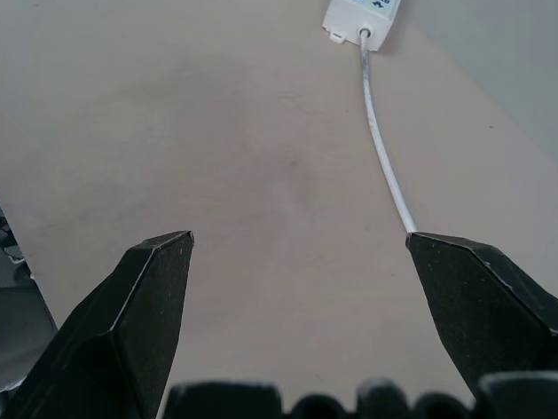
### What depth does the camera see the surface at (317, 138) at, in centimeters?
28.7 centimeters.

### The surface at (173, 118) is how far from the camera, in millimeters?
256 millimeters.

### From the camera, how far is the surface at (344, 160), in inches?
11.3 inches.

